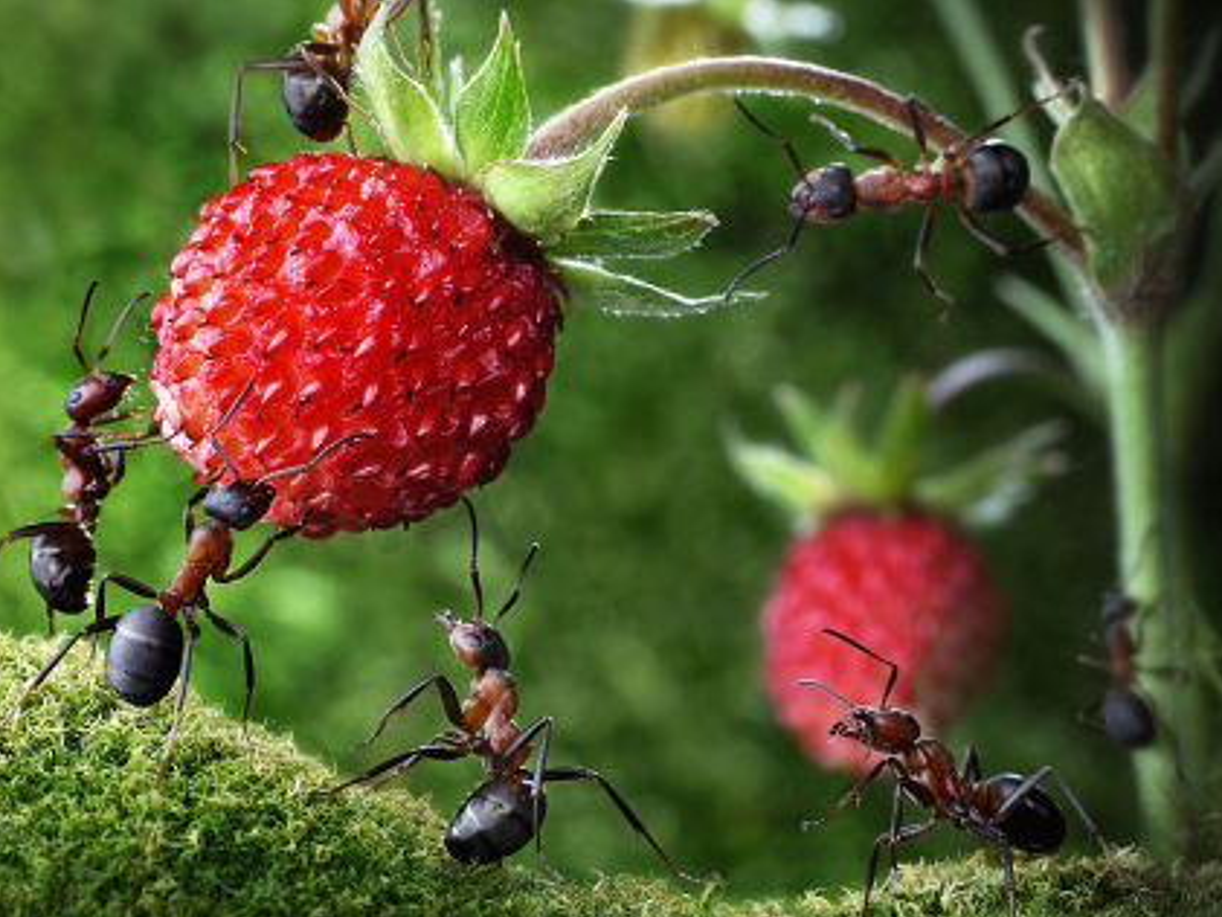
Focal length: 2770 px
### Distance of the blurred strawberry @ <880, 567> from the lens?
Estimated at 11.7 cm.

### If you stretched a string from the wild strawberry @ <390, 300> straight to the plant stem @ <788, 85>, how long would it be?
Straight line: 1.4 cm.

### Let me know the depth of the wild strawberry @ <390, 300>.
The camera is 8.2 cm from the wild strawberry @ <390, 300>.

### Distance of the plant stem @ <788, 85> from the lens?
8.5 cm.

### From this vantage point, how far off is the surface at <13, 770>?
About 7.3 cm.

### How far off is the surface at <44, 172> from whoever took this picture?
Maybe 13.5 cm.

